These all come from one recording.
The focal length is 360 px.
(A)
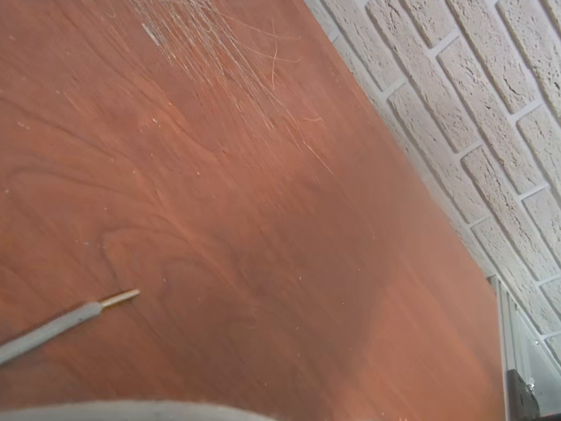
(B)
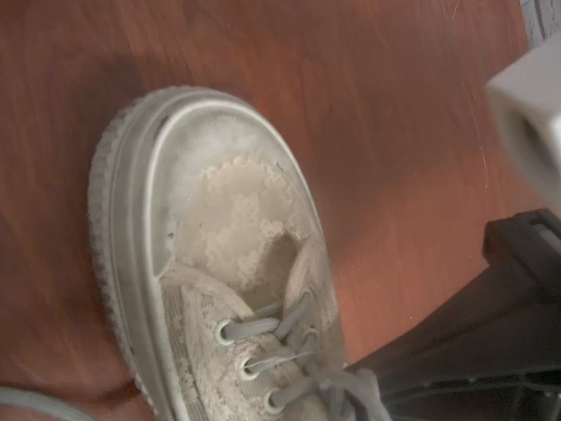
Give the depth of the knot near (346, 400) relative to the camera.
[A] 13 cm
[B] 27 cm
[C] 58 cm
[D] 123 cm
[A]
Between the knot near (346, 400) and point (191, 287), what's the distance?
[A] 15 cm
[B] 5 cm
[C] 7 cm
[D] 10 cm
[C]
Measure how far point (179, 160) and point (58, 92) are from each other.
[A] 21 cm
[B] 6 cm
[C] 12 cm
[B]
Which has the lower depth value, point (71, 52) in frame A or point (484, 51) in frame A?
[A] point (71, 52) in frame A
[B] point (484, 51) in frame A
[A]
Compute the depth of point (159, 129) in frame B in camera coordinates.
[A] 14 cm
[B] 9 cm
[A]
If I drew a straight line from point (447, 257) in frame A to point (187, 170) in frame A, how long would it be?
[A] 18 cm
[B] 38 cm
[B]
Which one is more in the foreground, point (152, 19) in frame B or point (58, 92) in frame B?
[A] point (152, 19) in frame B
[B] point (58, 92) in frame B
[B]
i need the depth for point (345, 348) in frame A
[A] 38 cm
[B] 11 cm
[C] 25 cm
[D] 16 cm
[C]
